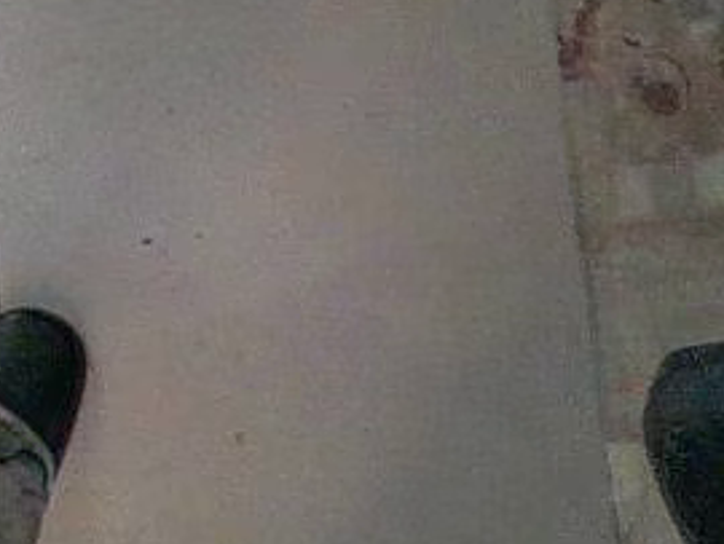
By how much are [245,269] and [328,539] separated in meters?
0.170

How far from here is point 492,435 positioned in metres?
0.673

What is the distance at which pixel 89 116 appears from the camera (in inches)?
23.93

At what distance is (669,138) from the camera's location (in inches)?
26.95

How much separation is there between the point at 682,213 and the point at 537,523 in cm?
20.9

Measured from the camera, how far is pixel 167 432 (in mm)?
630

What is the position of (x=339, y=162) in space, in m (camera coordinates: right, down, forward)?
(-0.015, -0.064, 0.642)

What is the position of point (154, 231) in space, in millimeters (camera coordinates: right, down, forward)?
(-121, -23, 620)

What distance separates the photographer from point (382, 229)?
650 mm

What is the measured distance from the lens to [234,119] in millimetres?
626

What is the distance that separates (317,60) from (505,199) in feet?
0.462

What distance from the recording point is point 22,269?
0.606 meters

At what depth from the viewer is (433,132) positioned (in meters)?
0.654

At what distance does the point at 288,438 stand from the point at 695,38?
1.131ft

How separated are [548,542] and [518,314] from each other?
141 millimetres

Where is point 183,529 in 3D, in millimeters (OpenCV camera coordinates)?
(-106, 153, 635)

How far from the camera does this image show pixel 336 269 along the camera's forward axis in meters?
0.645

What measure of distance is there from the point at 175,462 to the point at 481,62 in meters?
0.299
